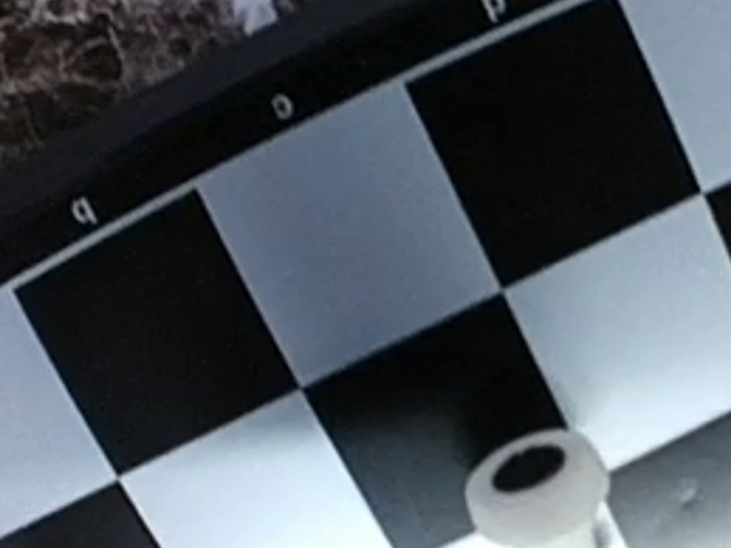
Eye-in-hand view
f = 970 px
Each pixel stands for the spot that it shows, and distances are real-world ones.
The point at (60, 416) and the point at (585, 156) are 8.5cm apart.
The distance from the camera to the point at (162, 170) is 13.2cm.
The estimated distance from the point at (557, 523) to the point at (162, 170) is 7.1cm.
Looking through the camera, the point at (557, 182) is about 13.1cm away.
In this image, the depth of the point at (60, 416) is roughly 13.9cm.
